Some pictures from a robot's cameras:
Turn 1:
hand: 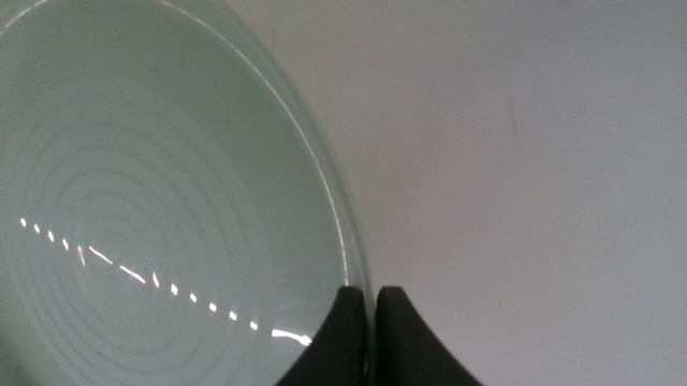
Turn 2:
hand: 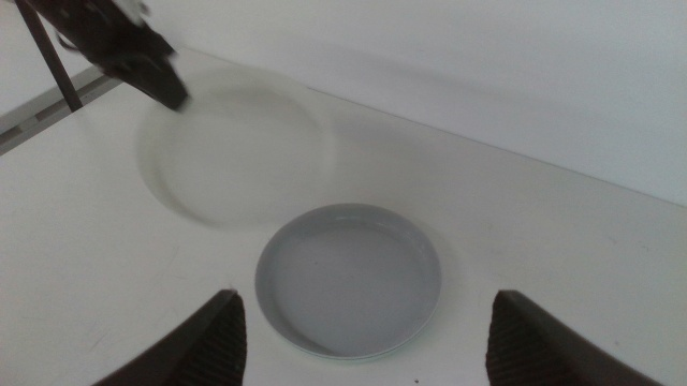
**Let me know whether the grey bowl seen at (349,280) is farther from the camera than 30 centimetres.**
yes

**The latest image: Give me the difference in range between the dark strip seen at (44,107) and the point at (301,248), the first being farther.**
approximately 26.6 centimetres

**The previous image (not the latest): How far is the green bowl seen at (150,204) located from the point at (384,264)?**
approximately 10.8 centimetres

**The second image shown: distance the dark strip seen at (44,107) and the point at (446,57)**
approximately 65.6 centimetres

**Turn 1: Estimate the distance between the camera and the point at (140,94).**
approximately 14.1 centimetres

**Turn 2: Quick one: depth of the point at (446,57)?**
approximately 61.9 centimetres

